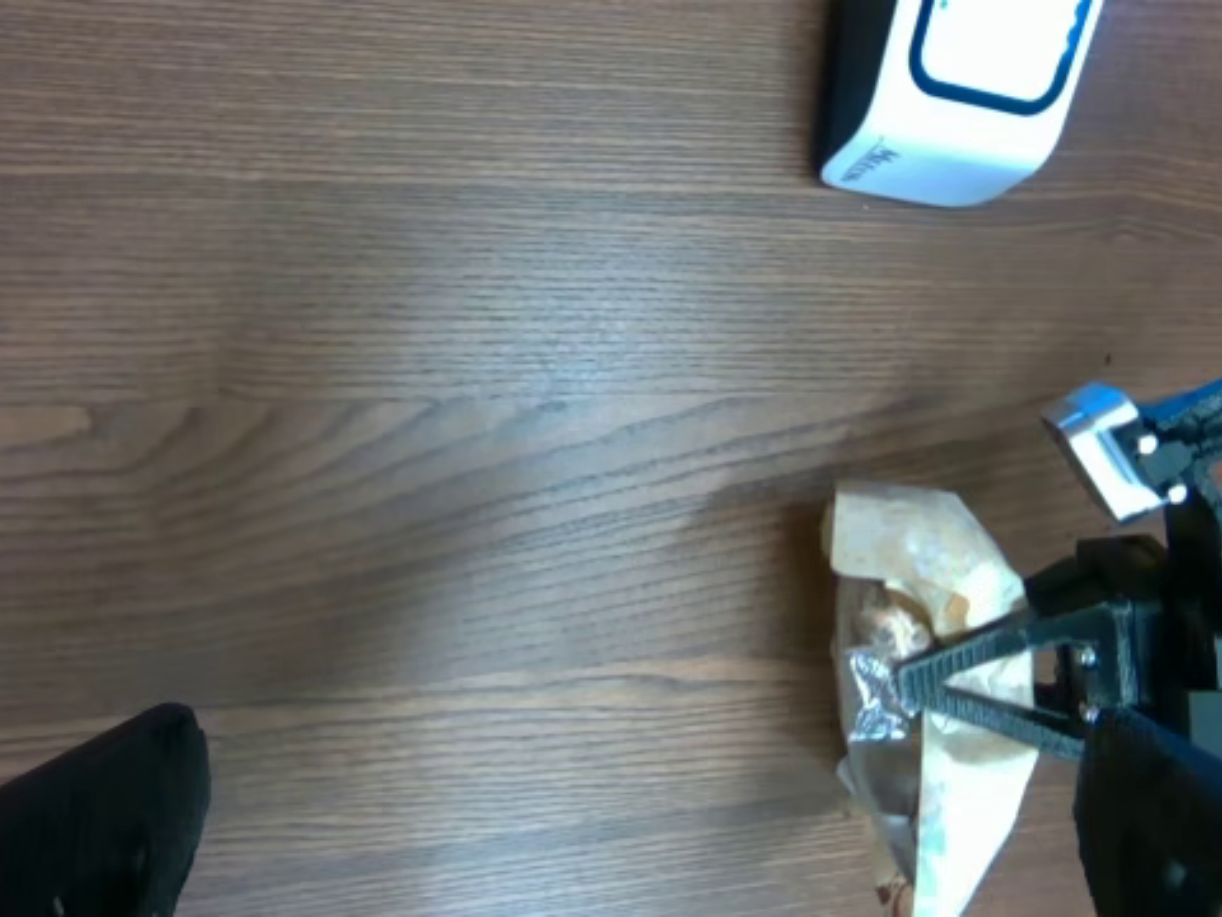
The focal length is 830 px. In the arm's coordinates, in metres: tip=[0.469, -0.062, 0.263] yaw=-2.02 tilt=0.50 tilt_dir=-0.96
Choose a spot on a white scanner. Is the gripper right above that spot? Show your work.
White scanner: at (950, 67)
Where the gripper would land: (465, 520)
Error right in the picture: about 0.181 m
Error up in the picture: about 0.185 m
Picture right, in the arm's axes = (cos(yaw), sin(yaw)) = (cos(-2.02), sin(-2.02)) = (-0.434, -0.901)
Picture up, in the arm's axes = (-sin(yaw), cos(yaw)) = (0.901, -0.434)
Move = error right * picture right + error up * picture up = 0.181 * (-0.434, -0.901) + 0.185 * (0.901, -0.434) = (0.088, -0.243) m
New position = tip + move = (0.469, -0.062) + (0.088, -0.243) = (0.557, -0.305) m
Distance to move = sqrt(0.088^2 + (-0.243)^2) = 0.258 m
Lined up (within 0.02 m)? 0.258 >= 0.02, so no
